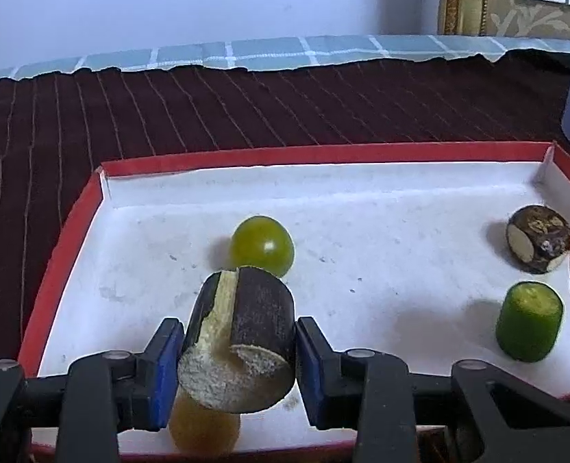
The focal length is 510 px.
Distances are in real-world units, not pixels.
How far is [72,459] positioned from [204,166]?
0.840 ft

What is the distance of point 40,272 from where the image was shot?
27.5 cm

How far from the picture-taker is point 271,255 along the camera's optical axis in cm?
25.6

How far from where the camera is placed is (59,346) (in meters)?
0.217

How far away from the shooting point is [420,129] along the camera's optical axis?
41.6cm

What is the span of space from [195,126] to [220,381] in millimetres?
313

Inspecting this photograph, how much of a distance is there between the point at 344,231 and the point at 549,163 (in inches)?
6.45

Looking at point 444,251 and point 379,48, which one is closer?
point 444,251

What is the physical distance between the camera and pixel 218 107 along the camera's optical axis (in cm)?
43.9

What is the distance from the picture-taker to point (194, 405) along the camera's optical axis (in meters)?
0.185

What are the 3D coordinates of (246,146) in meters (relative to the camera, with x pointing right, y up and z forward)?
(-0.029, 0.065, 0.388)

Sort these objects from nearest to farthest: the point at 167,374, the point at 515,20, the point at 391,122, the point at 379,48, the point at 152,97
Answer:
the point at 167,374
the point at 391,122
the point at 152,97
the point at 379,48
the point at 515,20

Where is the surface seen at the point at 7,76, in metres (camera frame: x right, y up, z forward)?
(-0.333, 0.186, 0.534)

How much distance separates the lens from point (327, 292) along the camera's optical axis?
267mm

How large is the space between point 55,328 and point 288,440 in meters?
0.118

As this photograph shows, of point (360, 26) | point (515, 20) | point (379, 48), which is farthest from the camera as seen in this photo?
point (360, 26)

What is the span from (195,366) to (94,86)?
0.434 meters

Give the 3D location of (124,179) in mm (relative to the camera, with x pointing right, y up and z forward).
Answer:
(-98, 31, 303)

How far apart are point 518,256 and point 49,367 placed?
10.00 inches

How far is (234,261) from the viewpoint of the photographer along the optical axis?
26.1 cm

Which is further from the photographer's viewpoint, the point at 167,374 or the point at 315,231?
the point at 315,231

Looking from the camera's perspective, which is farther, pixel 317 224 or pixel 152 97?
pixel 152 97

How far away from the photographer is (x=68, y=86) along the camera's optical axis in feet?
1.590
